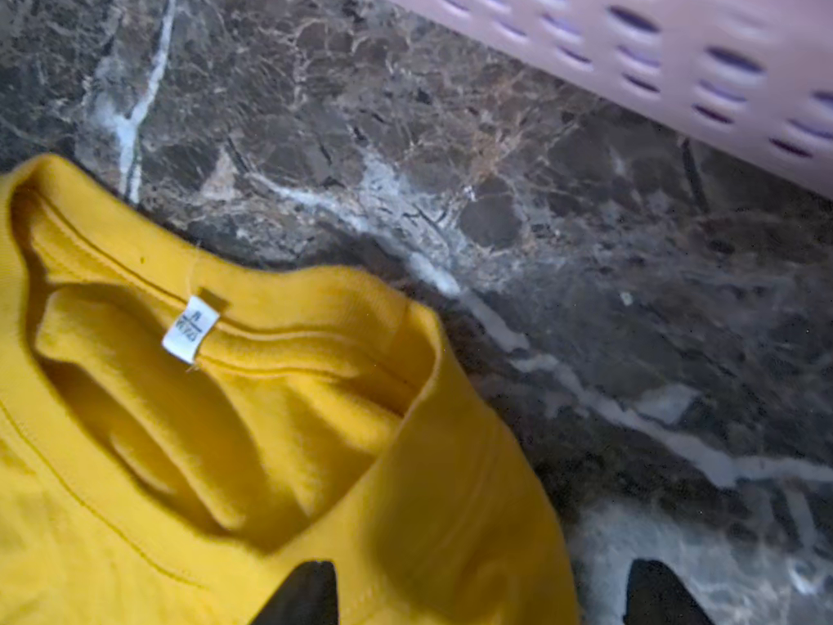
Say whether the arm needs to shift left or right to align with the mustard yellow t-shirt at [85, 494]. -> Left, no doubt.
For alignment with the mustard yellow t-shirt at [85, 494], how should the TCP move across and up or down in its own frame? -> You'd move 111 millimetres to the left and 36 millimetres down.
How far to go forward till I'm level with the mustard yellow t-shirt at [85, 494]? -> 49 millimetres.
